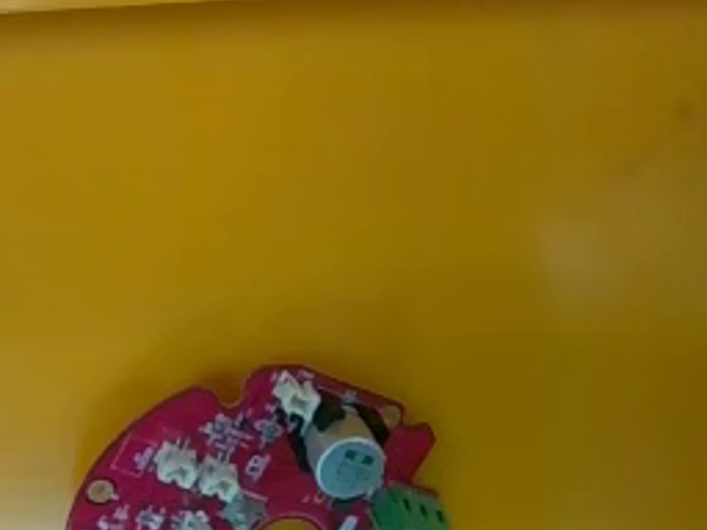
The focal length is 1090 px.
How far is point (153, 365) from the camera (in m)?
0.255
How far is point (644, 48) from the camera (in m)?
0.238
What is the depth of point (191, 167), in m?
0.242
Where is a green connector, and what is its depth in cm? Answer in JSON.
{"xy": [415, 523], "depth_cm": 25.2}
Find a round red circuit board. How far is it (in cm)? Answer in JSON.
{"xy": [175, 528], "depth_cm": 25.3}
